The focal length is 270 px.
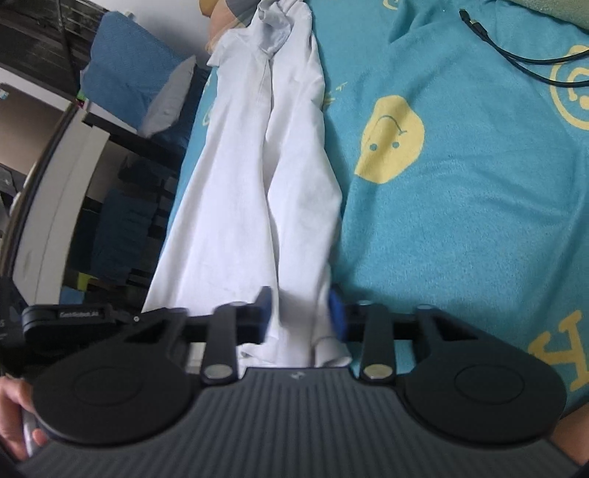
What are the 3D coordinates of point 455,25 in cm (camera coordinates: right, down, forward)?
(16.5, -21.5, 19.3)

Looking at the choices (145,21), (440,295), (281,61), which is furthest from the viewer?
(145,21)

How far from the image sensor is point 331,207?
0.183 metres

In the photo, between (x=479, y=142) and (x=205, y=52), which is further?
(x=205, y=52)

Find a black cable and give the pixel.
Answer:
[515,59]

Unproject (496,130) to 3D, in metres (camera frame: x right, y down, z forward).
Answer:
(0.134, -0.066, 0.142)

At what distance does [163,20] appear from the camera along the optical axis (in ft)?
2.946

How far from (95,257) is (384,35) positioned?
129.0 centimetres

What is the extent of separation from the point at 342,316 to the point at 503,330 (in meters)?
0.090

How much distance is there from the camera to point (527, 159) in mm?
124

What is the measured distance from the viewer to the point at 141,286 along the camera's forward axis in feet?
3.822

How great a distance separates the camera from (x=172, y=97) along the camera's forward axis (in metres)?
0.862

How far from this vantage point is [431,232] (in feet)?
0.486

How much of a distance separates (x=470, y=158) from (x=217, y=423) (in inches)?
7.21

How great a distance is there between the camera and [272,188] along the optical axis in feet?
0.729

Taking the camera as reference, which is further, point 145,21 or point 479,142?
point 145,21

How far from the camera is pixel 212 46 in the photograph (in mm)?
646

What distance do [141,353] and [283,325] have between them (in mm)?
95
